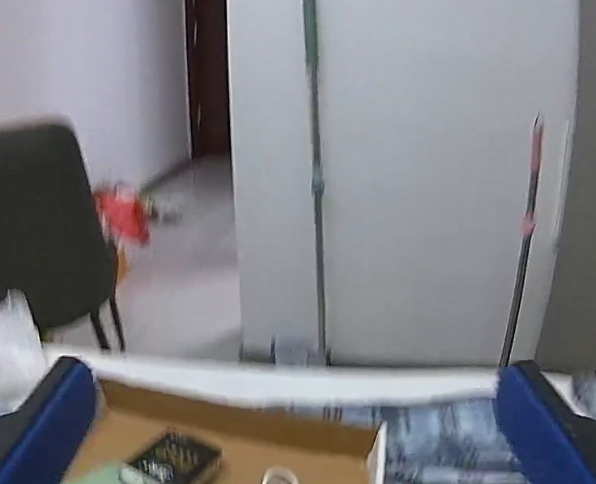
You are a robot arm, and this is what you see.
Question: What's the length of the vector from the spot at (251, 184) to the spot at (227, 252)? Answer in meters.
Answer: 1.19 metres

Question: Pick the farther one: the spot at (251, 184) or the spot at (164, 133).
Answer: the spot at (164, 133)

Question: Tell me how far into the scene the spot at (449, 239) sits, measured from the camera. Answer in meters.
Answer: 1.36 metres

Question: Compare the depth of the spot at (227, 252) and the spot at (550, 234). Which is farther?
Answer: the spot at (227, 252)

